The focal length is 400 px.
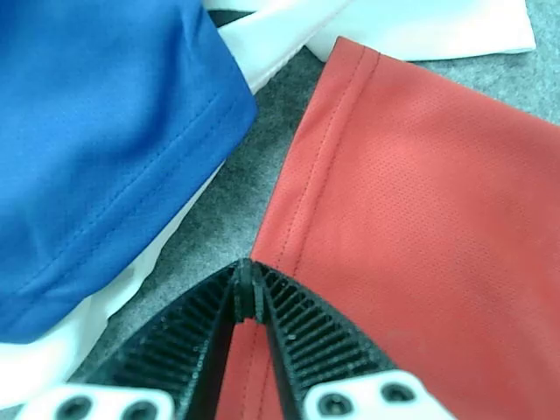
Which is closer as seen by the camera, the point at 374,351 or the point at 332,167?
the point at 374,351

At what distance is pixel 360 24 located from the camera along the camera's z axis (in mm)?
171

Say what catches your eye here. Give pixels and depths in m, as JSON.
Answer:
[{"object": "blue shirt", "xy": [95, 131], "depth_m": 0.109}]

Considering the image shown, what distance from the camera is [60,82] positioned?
10.8cm

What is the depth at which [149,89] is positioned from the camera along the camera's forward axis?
4.36 inches

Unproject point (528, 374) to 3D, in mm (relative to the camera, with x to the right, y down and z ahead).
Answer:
(93, 61, 143)

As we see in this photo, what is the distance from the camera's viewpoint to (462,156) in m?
0.154

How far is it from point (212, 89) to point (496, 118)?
0.110 metres

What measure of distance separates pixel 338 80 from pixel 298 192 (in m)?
0.047

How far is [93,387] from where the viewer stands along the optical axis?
2.97 inches

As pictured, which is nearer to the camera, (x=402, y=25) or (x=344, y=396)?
(x=344, y=396)

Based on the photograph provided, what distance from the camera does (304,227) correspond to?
147 millimetres

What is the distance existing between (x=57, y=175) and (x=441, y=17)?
0.536 feet

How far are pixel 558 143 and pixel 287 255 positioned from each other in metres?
0.112

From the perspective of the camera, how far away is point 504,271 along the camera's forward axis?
0.148 metres

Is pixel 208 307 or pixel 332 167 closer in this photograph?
pixel 208 307

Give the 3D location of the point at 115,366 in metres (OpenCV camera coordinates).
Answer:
(-0.032, 0.033, 0.083)

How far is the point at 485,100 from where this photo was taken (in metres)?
0.153
